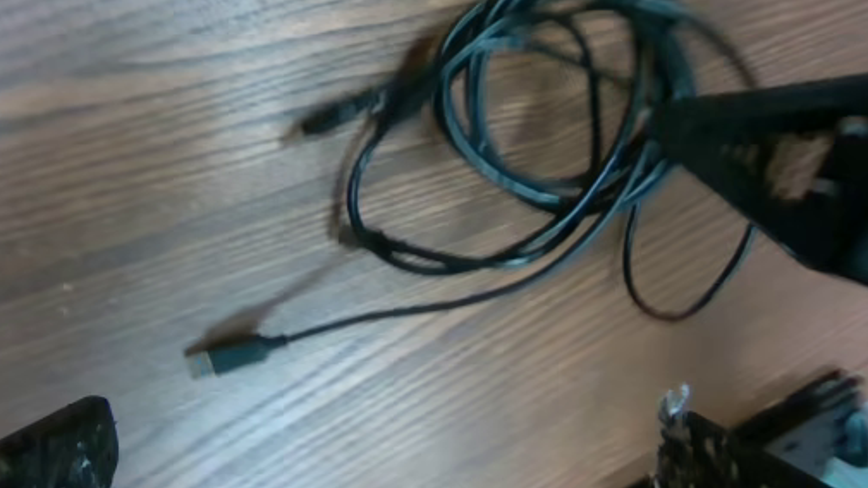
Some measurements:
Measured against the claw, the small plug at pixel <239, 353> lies left.
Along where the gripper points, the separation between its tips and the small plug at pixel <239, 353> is 152mm.
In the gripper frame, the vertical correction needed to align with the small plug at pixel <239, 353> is 103mm down.
